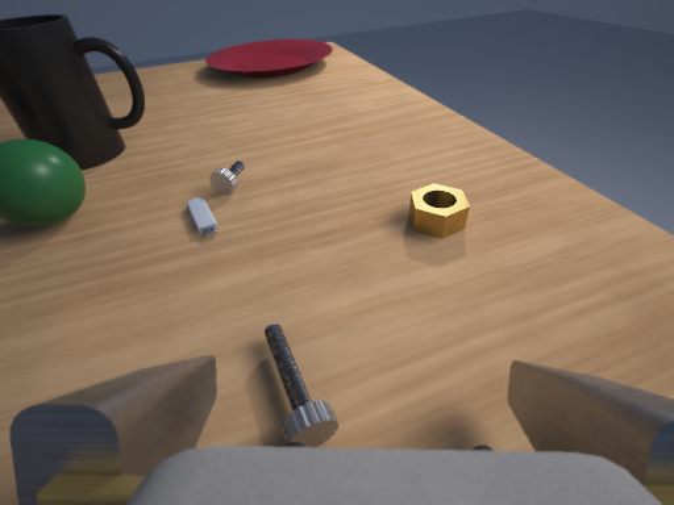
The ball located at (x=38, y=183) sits 22 centimeters from the camera.
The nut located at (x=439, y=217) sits 22 centimeters from the camera.
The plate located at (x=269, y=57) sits 57 centimeters from the camera.
